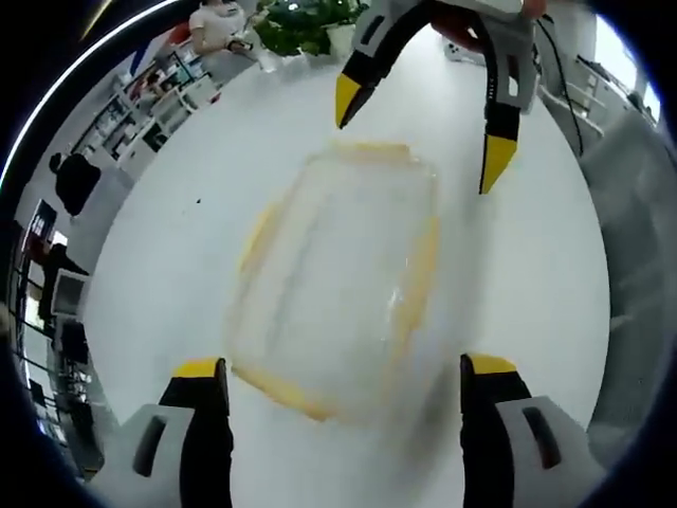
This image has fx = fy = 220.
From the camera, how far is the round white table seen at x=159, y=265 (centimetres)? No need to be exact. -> 28
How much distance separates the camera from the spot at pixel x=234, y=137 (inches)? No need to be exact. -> 15
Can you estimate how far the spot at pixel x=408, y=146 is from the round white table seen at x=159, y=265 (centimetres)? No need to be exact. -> 41
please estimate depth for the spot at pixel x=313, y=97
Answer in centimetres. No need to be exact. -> 37
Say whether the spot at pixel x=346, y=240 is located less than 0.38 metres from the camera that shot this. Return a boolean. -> True
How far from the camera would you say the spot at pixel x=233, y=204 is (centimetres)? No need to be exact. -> 28
